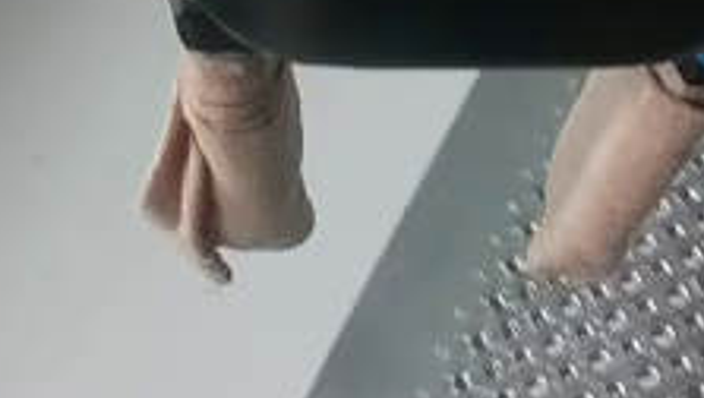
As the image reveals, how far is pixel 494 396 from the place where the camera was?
1.322 ft

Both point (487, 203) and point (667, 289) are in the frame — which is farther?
point (487, 203)

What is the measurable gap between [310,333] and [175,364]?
18.2cm

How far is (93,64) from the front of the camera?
5.226 ft

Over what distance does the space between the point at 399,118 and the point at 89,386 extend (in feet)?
1.814

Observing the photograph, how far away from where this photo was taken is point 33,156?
151.0 centimetres

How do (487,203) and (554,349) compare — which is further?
(487,203)

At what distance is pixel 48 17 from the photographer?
66.23 inches

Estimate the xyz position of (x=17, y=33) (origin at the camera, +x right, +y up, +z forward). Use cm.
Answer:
(-58.2, 28.9, 168.1)

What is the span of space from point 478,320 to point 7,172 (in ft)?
4.047

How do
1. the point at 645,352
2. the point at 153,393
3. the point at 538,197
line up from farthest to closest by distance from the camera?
the point at 153,393 → the point at 538,197 → the point at 645,352

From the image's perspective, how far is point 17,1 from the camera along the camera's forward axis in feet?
5.673

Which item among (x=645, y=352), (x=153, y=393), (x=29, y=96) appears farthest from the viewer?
(x=29, y=96)

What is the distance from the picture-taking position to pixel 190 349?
4.167 feet

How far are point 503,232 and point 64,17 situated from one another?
1.393m

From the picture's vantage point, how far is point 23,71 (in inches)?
63.82

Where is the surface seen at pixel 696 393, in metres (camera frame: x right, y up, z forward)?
(0.138, -0.078, 0.386)

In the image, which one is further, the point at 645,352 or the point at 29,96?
the point at 29,96

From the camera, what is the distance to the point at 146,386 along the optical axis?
1.256 meters

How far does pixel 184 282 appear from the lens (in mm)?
1326

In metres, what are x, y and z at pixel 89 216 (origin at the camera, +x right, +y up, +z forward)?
(-0.384, -0.025, 1.421)

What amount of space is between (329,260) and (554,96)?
0.838 m

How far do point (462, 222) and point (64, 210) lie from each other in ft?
3.597
